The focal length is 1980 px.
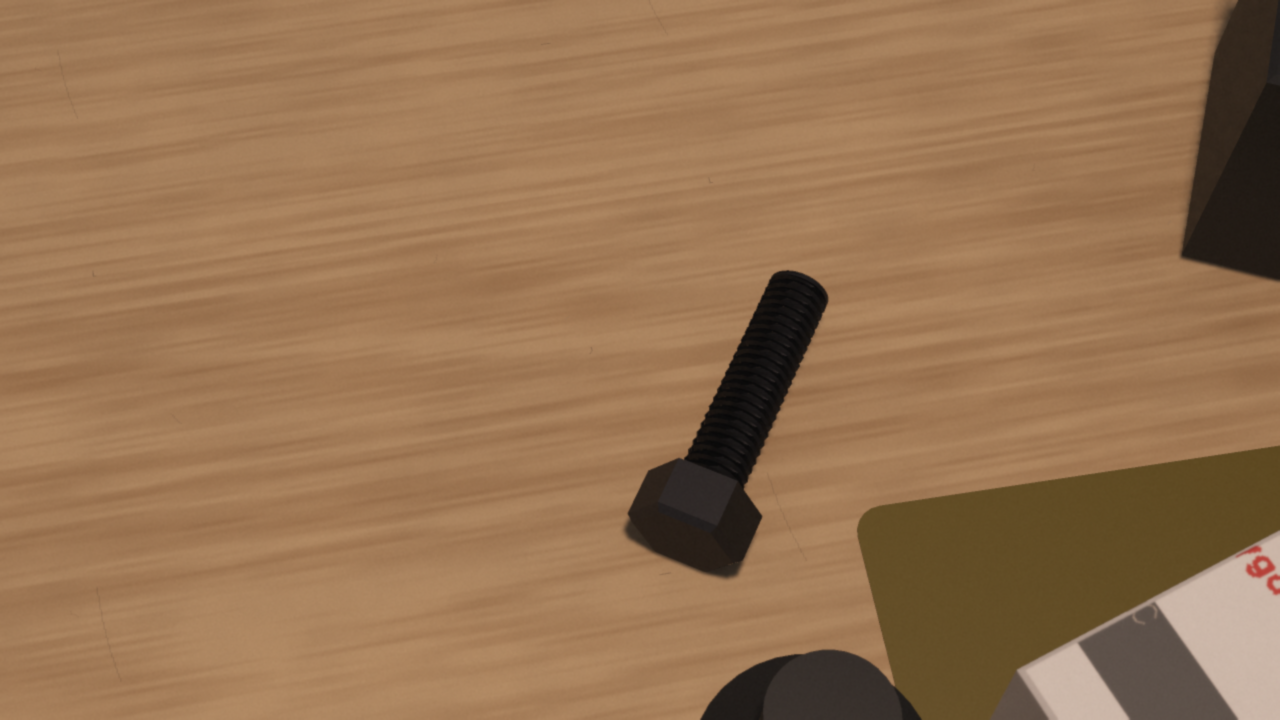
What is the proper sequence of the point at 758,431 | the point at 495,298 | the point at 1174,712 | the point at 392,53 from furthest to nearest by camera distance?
the point at 392,53 > the point at 495,298 > the point at 758,431 > the point at 1174,712

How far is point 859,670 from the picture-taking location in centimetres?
43.0

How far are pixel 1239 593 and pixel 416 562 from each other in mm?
330

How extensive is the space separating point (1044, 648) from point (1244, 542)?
0.07m

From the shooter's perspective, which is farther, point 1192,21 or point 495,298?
point 1192,21

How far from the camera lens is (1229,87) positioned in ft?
2.04

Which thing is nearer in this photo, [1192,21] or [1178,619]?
[1178,619]

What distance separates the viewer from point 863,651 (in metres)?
0.57

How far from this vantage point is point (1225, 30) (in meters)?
0.66

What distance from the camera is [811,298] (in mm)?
597

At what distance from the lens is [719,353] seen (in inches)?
24.17

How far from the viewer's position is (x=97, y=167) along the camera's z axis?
0.64 metres

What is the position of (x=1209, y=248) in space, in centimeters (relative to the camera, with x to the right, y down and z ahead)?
(18.1, -3.5, 62.7)

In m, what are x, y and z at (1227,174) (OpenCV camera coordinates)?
(0.177, -0.056, 0.594)

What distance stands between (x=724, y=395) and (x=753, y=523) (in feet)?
0.14

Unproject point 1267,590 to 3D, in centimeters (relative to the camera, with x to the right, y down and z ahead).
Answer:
(9.0, 3.3, 28.4)

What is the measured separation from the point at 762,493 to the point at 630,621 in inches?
2.25

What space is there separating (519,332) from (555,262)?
0.092ft

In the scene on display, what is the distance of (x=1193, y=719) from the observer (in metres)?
0.27

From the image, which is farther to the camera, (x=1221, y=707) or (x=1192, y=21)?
(x=1192, y=21)

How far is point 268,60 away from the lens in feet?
2.18

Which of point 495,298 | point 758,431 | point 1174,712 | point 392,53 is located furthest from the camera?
point 392,53

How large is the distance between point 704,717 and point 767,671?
18mm
